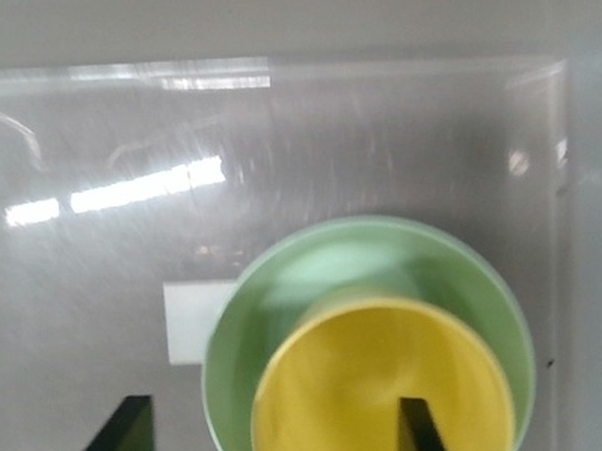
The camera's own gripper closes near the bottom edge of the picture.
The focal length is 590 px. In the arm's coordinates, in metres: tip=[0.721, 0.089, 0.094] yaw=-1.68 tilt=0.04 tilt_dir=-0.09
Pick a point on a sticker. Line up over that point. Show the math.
Sticker: pixel (187, 323)
Where the gripper would land: (284, 380)
Offset right in the picture ≈ -0.044 m
Offset up in the picture ≈ 0.015 m
Picture right, in the arm's axes = (cos(yaw), sin(yaw)) = (cos(-1.68), sin(-1.68)) = (-0.109, -0.994)
Picture up, in the arm's axes = (-sin(yaw), cos(yaw)) = (0.994, -0.109)
Move = offset right * picture right + offset up * picture up = -0.044 * (-0.109, -0.994) + 0.015 * (0.994, -0.109) = (0.020, 0.042) m
Goal = tip + move = (0.721, 0.089) + (0.020, 0.042) = (0.741, 0.131) m
Length of the move = sqrt(0.020^2 + 0.042^2) = 0.047 m
Already lined up (within 0.02 m)? 0.047 >= 0.02, so no
